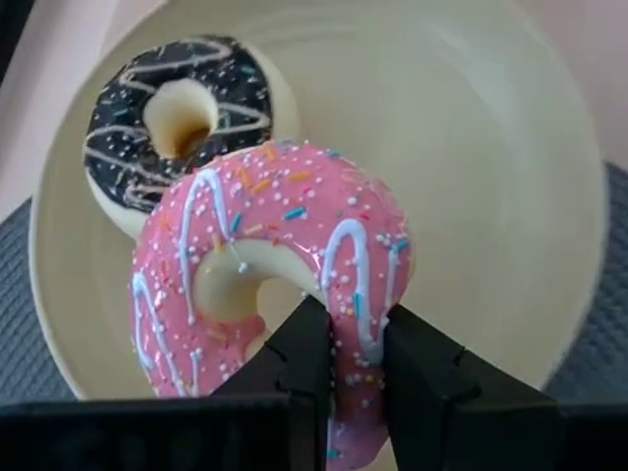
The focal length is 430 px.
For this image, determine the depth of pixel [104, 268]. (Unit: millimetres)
162 mm.

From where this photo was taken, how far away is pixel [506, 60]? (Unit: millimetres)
148 mm.

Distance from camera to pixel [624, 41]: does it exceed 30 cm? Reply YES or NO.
NO.

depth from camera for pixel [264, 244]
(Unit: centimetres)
9.5 cm.

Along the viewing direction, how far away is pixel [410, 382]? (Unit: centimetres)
7.6 cm.

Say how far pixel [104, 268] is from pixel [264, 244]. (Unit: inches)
3.8 in.

